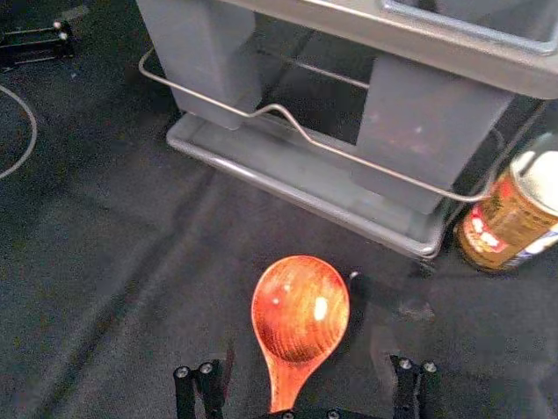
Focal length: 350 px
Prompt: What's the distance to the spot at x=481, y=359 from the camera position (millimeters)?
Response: 226

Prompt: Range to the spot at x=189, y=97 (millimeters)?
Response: 269

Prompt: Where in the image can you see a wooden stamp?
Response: wooden stamp not found

